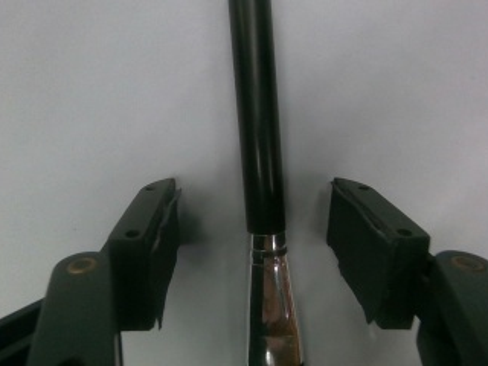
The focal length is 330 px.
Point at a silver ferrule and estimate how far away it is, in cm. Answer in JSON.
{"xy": [273, 339], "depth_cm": 9.1}
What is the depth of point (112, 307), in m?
0.051
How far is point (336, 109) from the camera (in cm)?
10.4
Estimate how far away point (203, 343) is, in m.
0.116
